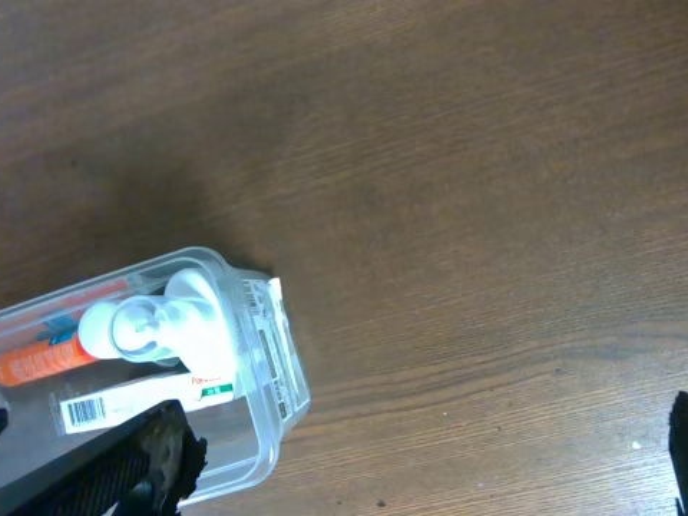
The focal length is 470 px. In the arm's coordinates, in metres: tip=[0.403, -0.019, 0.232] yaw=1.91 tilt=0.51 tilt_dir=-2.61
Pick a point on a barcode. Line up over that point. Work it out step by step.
Barcode: pixel (86, 410)
Spot straight below the gripper: (449, 329)
Gap right in the image ≈ -0.237 m
Gap up in the image ≈ -0.053 m
Image right, in the arm's axes = (cos(yaw), sin(yaw)) = (cos(1.91), sin(1.91)) = (-0.333, 0.943)
Image up, in the arm's axes = (-sin(yaw), cos(yaw)) = (-0.943, -0.333)
Move = gap right * image right + gap up * image up = -0.237 * (-0.333, 0.943) + (-0.053) * (-0.943, -0.333) = (0.129, -0.206) m
Target = tip + move = (0.403, -0.019) + (0.129, -0.206) = (0.532, -0.225) m
Length of the move = sqrt(0.129^2 + (-0.206)^2) = 0.243 m
Lined up already (within 0.02 m)? 0.243 >= 0.02, so no
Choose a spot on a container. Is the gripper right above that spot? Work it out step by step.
Container: pixel (217, 422)
Spot straight below the gripper: (449, 329)
Gap right in the image ≈ -0.176 m
Gap up in the image ≈ -0.074 m
Image right, in the arm's axes = (cos(yaw), sin(yaw)) = (cos(1.91), sin(1.91)) = (-0.333, 0.943)
Image up, in the arm's axes = (-sin(yaw), cos(yaw)) = (-0.943, -0.333)
Move = gap right * image right + gap up * image up = -0.176 * (-0.333, 0.943) + (-0.074) * (-0.943, -0.333) = (0.128, -0.141) m
Target = tip + move = (0.403, -0.019) + (0.128, -0.141) = (0.531, -0.160) m
Length of the move = sqrt(0.128^2 + (-0.141)^2) = 0.190 m
Lined up (within 0.02 m)? 0.190 >= 0.02, so no
